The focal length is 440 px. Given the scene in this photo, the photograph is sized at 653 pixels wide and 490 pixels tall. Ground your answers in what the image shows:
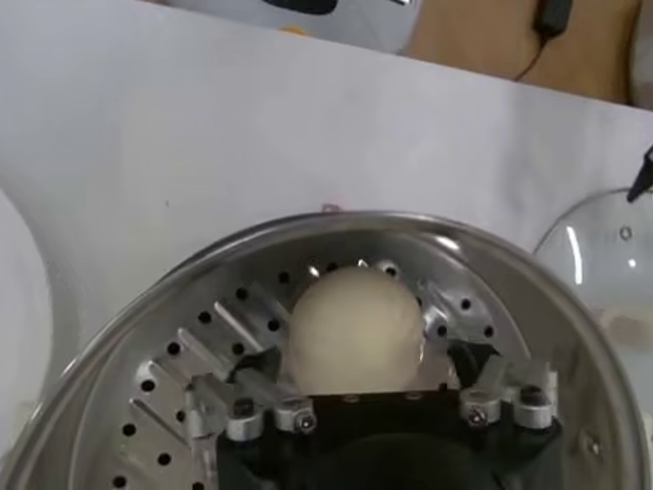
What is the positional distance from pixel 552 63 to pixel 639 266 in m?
1.015

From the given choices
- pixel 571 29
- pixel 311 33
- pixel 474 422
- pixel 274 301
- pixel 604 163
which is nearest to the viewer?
pixel 474 422

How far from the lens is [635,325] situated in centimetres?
42.2

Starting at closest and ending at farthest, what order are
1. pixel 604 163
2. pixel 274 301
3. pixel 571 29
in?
1. pixel 274 301
2. pixel 604 163
3. pixel 571 29

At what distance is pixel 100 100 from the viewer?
35.2 cm

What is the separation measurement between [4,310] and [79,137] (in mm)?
143

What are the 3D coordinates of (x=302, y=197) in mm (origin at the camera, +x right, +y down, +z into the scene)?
(-21, -41, 391)

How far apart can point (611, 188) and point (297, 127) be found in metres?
0.346

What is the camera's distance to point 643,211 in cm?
46.0

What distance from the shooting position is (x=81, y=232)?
0.356 m

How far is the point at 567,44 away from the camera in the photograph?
1255mm

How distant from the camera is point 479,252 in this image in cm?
19.6

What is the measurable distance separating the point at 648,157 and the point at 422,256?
260 millimetres

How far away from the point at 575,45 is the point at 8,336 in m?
1.493

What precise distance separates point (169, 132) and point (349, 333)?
9.80 inches

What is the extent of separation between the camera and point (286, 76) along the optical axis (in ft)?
1.251

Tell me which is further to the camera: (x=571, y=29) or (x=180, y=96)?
(x=571, y=29)

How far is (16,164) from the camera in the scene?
13.51 inches

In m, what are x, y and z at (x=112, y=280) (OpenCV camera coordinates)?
(-0.175, 0.029, 0.364)

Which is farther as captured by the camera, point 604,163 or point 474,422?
point 604,163

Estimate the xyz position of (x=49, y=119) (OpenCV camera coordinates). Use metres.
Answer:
(-0.213, -0.097, 0.346)

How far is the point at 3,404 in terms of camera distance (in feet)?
1.114

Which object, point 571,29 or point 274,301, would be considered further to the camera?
point 571,29
